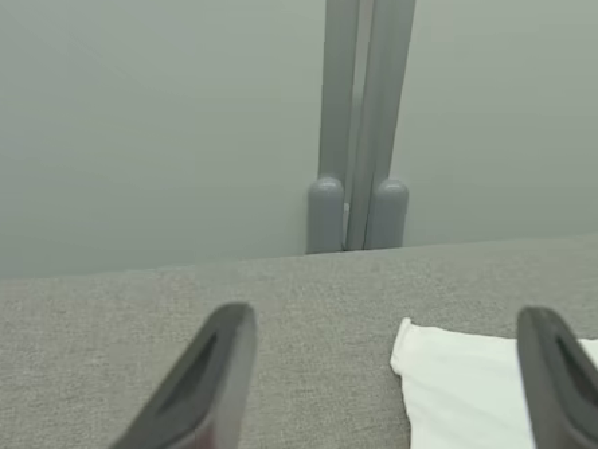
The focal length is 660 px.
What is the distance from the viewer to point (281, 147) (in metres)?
0.69

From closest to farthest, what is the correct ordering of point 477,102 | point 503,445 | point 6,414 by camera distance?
point 503,445 < point 6,414 < point 477,102

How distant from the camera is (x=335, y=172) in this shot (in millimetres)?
721

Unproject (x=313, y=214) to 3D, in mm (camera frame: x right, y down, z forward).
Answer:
(18, -10, 736)

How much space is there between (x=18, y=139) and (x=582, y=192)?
62.6 centimetres

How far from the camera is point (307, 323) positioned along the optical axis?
0.36 metres

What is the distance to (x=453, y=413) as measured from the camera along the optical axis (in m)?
0.29

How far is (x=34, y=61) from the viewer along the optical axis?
599 millimetres

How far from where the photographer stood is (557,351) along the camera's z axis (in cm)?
9.0

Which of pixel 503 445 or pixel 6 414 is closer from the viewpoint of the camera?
pixel 503 445

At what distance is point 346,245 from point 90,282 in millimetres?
418

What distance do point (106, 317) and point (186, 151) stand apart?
0.33 meters

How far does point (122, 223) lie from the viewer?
71.2 cm

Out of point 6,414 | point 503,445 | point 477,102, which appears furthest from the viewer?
point 477,102

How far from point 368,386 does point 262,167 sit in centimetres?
41.4

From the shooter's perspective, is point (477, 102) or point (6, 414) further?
point (477, 102)

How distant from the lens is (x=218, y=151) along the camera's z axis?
681mm

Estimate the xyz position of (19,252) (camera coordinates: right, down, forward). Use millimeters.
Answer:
(-287, 30, 709)

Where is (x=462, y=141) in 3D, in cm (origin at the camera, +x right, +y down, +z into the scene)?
(17.9, -9.0, 71.4)

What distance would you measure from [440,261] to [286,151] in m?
0.31

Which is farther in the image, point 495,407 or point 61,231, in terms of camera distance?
point 61,231

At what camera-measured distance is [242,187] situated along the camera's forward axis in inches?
28.04

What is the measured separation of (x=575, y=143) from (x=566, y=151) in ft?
0.04
